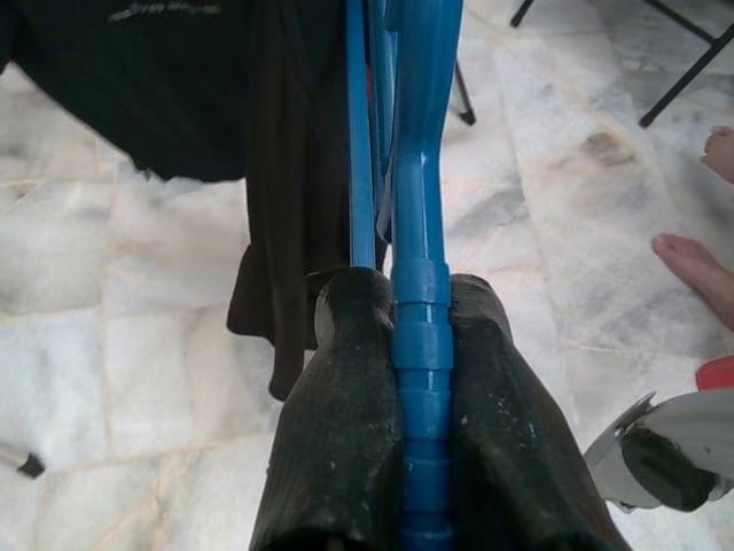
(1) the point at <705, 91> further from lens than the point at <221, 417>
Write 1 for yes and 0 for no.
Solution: 1
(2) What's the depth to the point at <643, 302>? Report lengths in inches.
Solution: roughly 34.4 inches
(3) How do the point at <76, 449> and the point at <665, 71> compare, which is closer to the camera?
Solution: the point at <76, 449>
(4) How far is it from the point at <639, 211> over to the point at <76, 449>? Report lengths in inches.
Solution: roughly 45.1 inches
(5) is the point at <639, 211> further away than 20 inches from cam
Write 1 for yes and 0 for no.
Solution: 1
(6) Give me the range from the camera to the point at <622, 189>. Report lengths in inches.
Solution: roughly 38.0 inches
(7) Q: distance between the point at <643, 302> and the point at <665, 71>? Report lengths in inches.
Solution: roughly 23.7 inches
